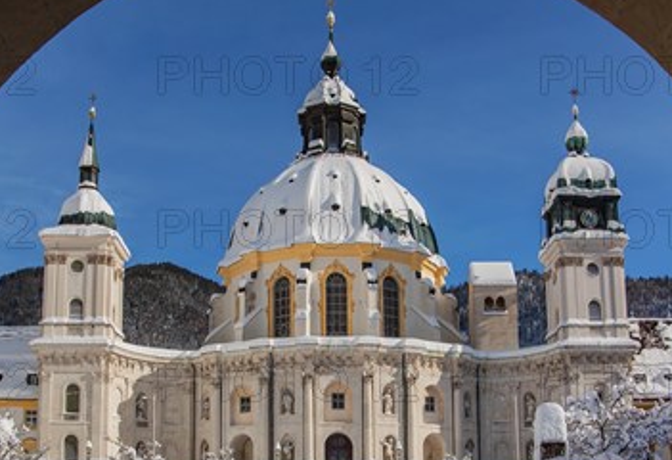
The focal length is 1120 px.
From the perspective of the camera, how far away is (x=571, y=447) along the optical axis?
53.9 m

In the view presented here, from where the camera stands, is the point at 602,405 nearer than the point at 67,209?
Yes

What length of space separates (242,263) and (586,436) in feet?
98.8

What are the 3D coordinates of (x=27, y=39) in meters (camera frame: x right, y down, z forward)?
(-2.42, -1.49, 8.86)

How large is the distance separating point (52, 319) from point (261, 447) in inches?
611

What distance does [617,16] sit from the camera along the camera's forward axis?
9.08 meters

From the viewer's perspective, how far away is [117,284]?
73464mm

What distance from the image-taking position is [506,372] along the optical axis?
72263 mm

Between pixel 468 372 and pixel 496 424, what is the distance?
12.6 ft

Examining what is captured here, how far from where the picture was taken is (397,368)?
6879cm

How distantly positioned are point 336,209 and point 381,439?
17.0m

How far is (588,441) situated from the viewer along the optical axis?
54.0 metres

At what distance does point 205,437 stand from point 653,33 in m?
63.9

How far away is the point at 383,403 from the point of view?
67.9 metres

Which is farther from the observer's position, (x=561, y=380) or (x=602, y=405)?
(x=561, y=380)

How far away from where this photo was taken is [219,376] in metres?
70.3

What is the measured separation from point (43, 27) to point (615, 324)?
64.0 meters

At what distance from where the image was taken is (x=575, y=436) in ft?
179

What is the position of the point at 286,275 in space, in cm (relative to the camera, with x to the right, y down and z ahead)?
(-333, 302, 7460)

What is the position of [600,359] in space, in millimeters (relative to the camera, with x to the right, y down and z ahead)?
(16320, 7983, 68415)

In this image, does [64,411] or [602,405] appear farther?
[64,411]
